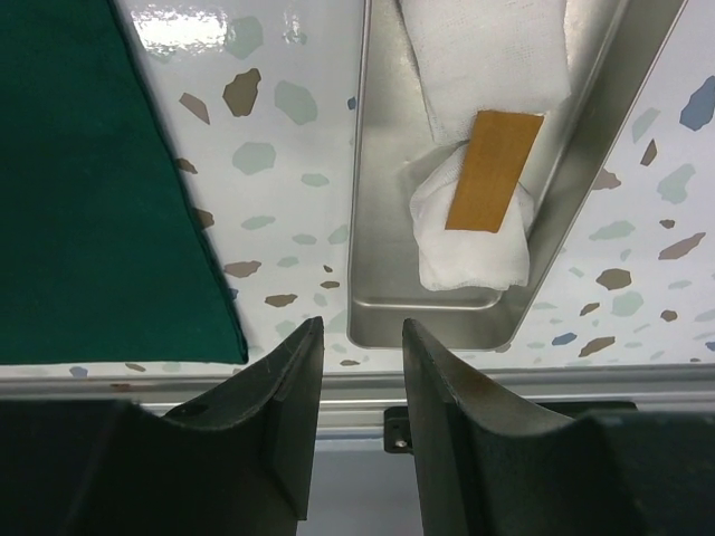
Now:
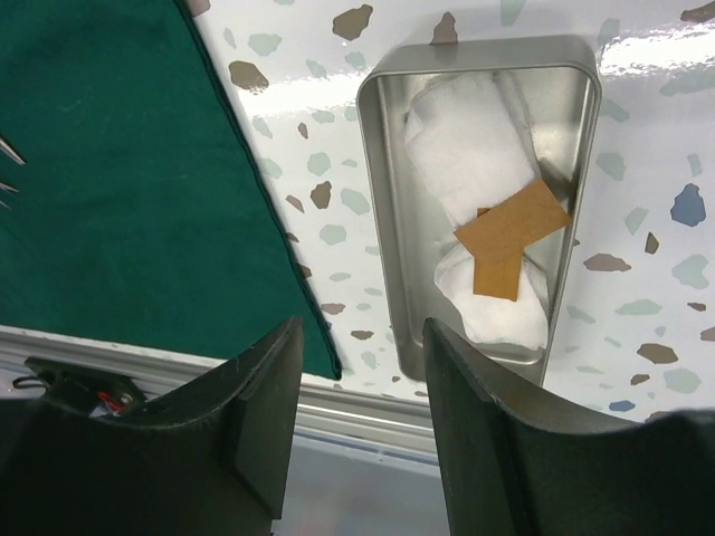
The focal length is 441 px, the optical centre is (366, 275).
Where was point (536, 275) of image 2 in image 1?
[525, 198]
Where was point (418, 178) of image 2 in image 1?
[398, 64]
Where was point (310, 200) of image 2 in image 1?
[221, 102]
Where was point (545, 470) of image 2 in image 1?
on the gripper
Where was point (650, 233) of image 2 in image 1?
[652, 141]
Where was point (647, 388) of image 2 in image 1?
[593, 316]
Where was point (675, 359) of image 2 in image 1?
[629, 282]
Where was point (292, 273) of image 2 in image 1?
[187, 221]
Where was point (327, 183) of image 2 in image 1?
[254, 72]
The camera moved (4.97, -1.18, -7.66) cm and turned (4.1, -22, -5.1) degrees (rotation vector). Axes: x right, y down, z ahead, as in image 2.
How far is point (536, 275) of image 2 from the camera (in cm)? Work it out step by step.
Same point in image 1: (525, 198)
Lens distortion: small
Without the rotation = (525, 198) rotated by (-4.1, 22, 5.1) degrees = (764, 242)
Parallax in x = 764 − 536 = 228 px
Pixels from centre = 764 − 366 = 398 px
Depth = (focal length × move right − pixels from centre × move ahead) ÷ parallax = (441 × 4.97 − 398 × (-7.66)) ÷ 228 = (2191.77 − (-3048.68)) ÷ 228 = 5240.45 ÷ 228 = 23.0 cm
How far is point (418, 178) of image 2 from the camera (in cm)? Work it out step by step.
Same point in image 1: (398, 64)
Lens distortion: small
Without the rotation = (398, 64) rotated by (-4.1, 22, 5.1) degrees = (598, 92)
Parallax in x = 598 − 418 = 180 px
Pixels from centre = 598 − 366 = 232 px
Depth = (focal length × move right − pixels from centre × move ahead) ÷ parallax = (441 × 4.97 − 232 × (-7.66)) ÷ 180 = (2191.77 − (-1777.12)) ÷ 180 = 3968.89 ÷ 180 = 22.0 cm
